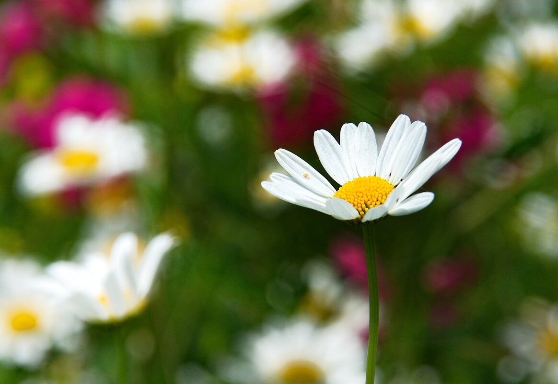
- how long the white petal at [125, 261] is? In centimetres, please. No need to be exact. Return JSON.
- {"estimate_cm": 2}
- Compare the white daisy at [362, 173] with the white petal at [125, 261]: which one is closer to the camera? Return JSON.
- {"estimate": "white daisy"}
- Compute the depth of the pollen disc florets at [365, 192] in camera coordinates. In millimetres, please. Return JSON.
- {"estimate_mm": 220}
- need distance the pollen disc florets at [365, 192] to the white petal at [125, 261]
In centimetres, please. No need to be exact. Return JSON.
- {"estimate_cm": 8}
